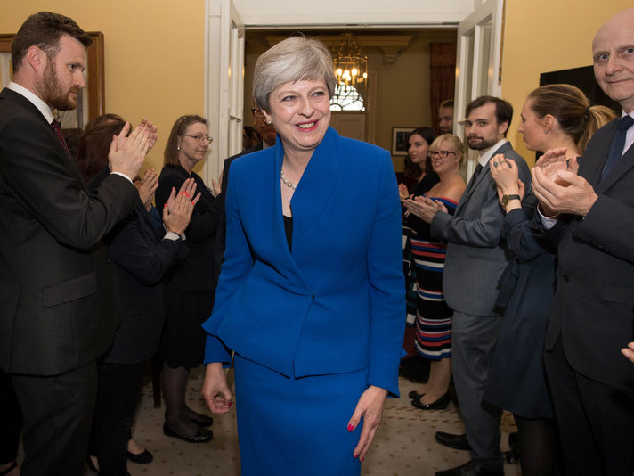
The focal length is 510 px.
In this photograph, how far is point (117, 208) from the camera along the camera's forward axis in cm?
182

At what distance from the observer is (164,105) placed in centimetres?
475

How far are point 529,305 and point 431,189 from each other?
1914 millimetres

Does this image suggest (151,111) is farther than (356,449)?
Yes

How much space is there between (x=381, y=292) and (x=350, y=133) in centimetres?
900

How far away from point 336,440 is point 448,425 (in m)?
2.13

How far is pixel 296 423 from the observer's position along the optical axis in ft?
4.70

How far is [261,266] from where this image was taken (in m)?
1.53

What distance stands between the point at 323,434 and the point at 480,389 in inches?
57.3

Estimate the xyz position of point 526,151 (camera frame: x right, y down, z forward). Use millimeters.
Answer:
(1832, -750, 4443)

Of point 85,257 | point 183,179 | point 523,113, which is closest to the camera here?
point 85,257

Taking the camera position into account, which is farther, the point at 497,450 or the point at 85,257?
the point at 497,450

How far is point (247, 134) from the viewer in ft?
20.2

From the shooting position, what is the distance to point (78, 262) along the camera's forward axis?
1808 mm

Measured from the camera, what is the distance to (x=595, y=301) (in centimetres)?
158

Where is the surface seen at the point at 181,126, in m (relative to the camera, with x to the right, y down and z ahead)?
(-0.89, -0.74, 3.40)

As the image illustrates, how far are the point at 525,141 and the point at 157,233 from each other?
1912 mm

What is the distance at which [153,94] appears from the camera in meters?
4.74

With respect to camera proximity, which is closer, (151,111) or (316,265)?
(316,265)

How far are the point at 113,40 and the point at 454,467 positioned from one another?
4.42 meters

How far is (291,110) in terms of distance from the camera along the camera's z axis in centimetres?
141

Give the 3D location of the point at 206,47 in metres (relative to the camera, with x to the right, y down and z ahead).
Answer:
(-0.99, -1.70, 4.62)

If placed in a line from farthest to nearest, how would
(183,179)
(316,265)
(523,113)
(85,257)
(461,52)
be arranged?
(461,52), (183,179), (523,113), (85,257), (316,265)
